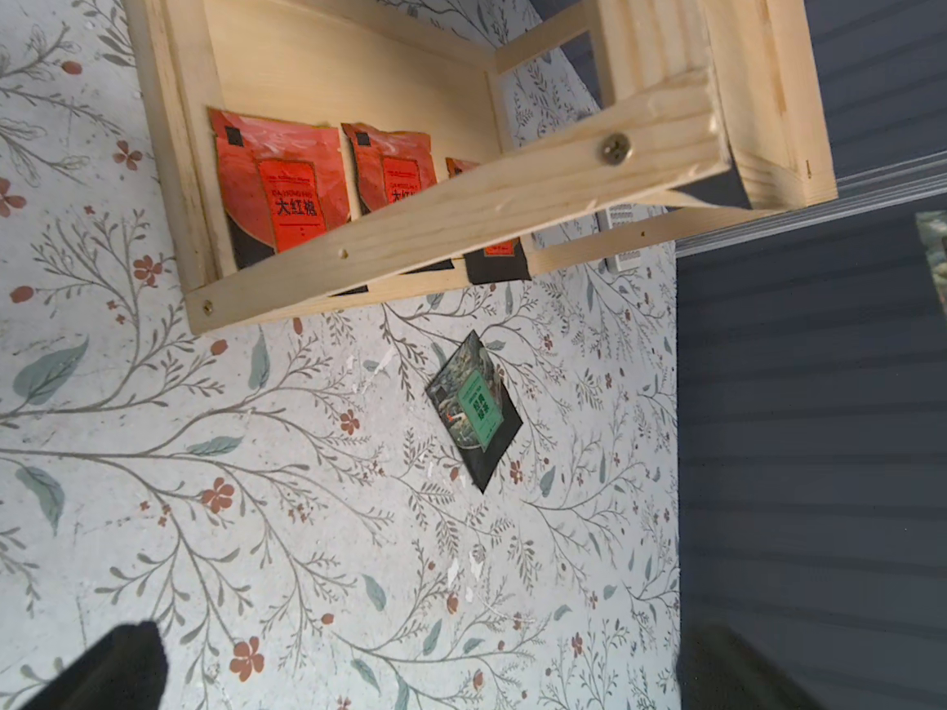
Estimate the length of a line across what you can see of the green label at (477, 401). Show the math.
Physical size ≈ 4.7 cm
Opposite edges: (466, 379), (493, 434)
Size in the image = √((493 − 466)² + (434 − 379)²) = 61 px
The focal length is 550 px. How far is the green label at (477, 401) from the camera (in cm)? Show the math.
Distance = focal length × physical size ÷ size in the image = 550 × 4.7 ÷ 61 = 42.4 cm
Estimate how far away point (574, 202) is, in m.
0.131
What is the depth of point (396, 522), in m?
0.343
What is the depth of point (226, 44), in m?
0.274
